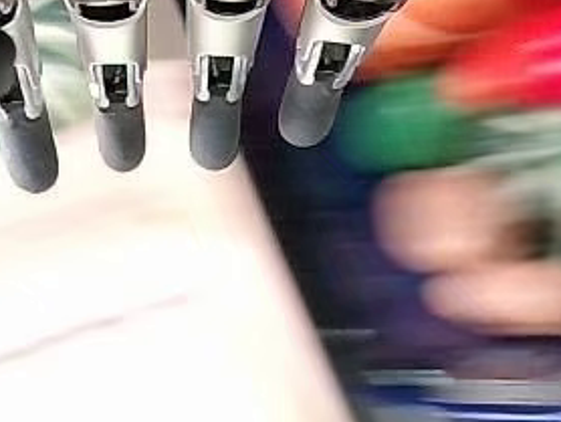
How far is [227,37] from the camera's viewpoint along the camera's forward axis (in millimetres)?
149

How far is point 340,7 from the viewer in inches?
5.31

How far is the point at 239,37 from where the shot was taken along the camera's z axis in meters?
0.15

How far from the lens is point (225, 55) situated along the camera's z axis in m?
0.15

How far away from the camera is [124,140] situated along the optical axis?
0.541 ft

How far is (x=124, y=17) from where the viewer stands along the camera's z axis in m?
0.13
